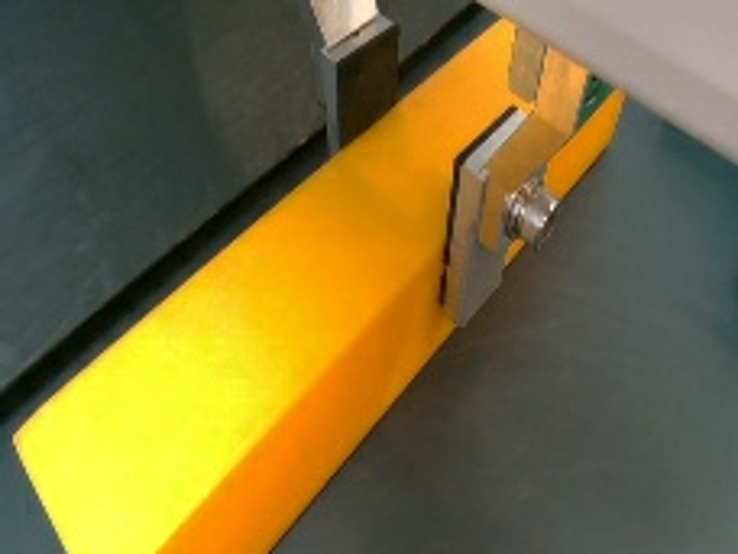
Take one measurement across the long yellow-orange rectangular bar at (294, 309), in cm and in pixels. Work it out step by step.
Real size ≈ 5.3 cm
Edges: (225, 251), (396, 395)
Size in the image = √((396 − 225)² + (395 − 251)²) = 224 px
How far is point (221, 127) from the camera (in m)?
0.18
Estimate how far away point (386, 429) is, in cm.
14.3
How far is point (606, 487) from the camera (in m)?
0.13
